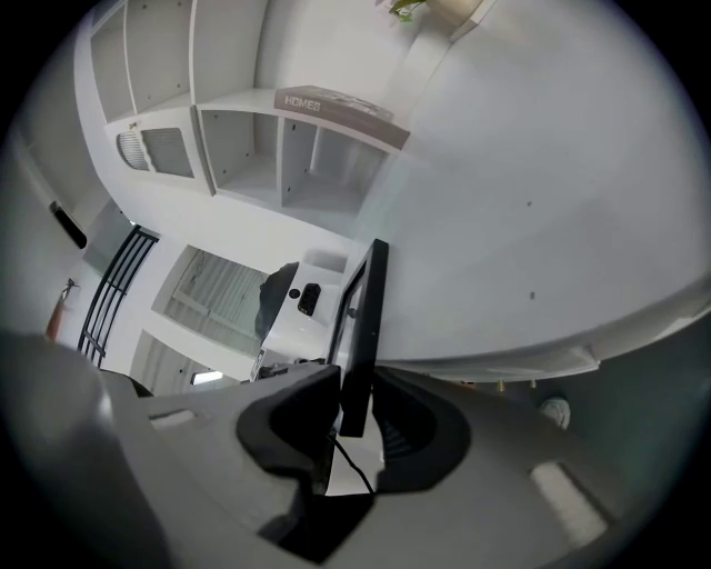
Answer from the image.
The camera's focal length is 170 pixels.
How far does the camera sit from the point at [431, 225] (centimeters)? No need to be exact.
11 cm
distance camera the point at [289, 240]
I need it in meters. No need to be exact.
1.00 m
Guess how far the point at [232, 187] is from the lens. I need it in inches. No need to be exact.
17 in
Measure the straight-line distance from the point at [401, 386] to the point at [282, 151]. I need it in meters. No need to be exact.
0.46 m
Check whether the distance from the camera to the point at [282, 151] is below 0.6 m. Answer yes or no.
yes
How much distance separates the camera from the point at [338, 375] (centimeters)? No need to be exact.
10 cm
